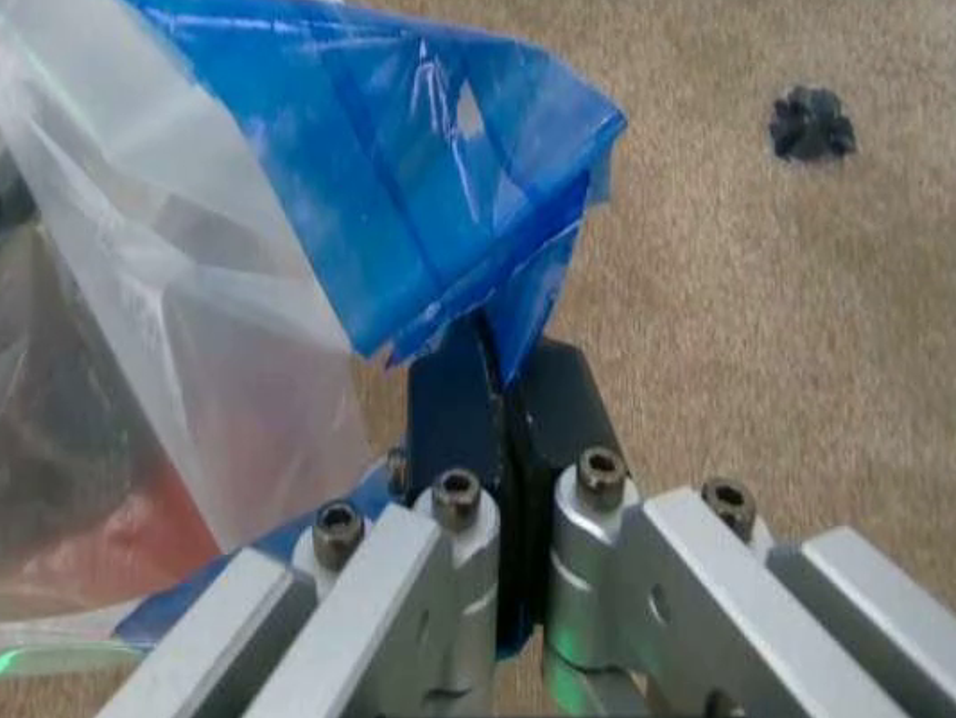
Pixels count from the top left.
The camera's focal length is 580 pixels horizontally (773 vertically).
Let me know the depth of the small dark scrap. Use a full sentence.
The distance from the camera to the small dark scrap is 0.420 m.
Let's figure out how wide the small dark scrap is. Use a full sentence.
Measured across, the small dark scrap comes to 0.056 m.
